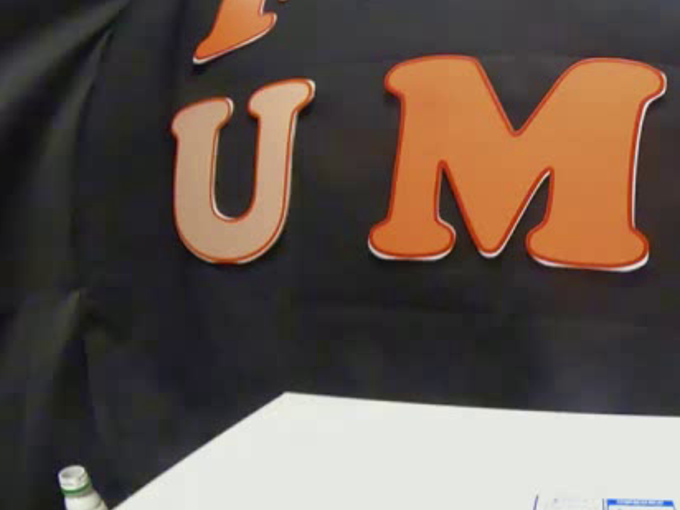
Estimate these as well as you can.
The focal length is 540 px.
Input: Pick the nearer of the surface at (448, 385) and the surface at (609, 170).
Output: The surface at (609, 170)
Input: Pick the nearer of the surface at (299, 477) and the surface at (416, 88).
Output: The surface at (299, 477)
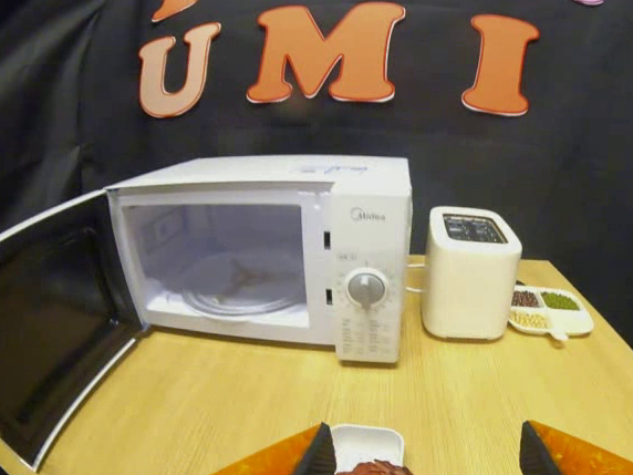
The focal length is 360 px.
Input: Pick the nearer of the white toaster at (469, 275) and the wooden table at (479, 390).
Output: The wooden table
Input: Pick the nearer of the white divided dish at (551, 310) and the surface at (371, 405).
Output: The surface at (371, 405)
